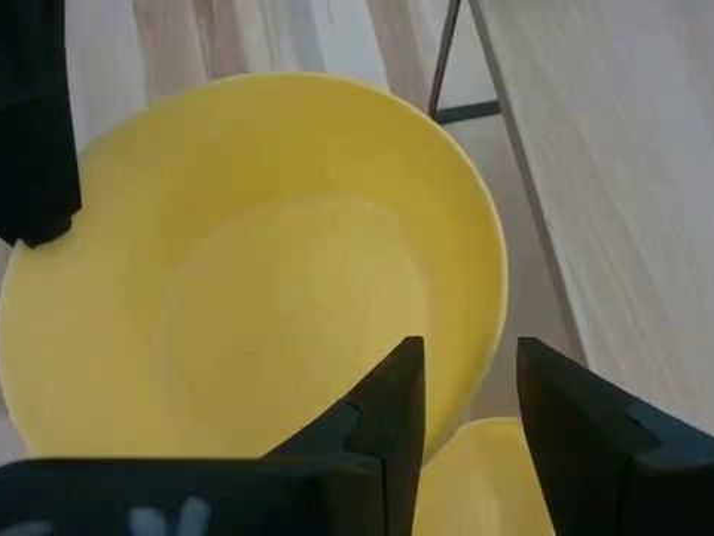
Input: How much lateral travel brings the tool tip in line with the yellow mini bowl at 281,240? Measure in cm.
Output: left by 5.7 centimetres
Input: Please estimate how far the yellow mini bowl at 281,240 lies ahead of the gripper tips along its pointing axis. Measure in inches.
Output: 2.2 inches
